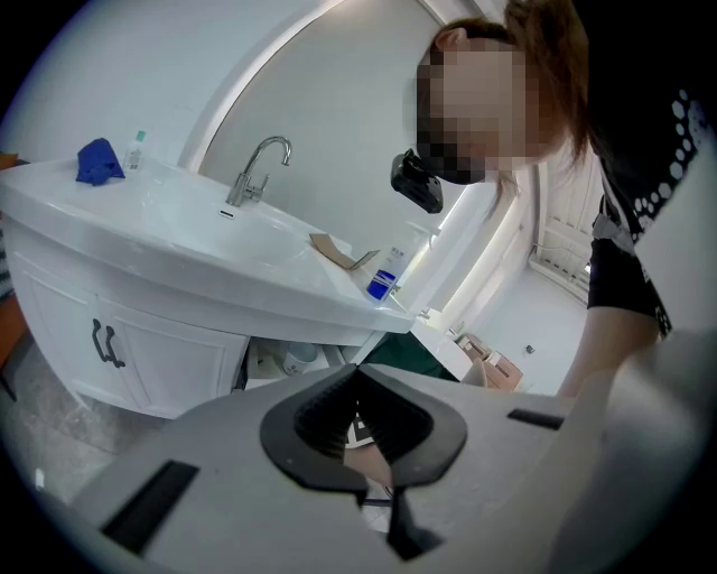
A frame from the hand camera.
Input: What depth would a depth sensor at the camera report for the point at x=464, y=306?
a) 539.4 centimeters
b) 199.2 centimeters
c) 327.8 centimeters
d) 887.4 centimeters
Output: b) 199.2 centimeters
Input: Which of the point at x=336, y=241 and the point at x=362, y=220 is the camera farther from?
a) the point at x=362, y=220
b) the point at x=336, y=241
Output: a) the point at x=362, y=220
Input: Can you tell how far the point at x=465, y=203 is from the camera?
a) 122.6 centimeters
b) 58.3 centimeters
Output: a) 122.6 centimeters
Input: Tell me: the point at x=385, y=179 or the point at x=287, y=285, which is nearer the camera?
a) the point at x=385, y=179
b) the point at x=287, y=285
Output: b) the point at x=287, y=285
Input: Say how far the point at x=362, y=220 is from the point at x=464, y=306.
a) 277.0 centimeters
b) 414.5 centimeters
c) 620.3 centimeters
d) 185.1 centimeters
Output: d) 185.1 centimeters
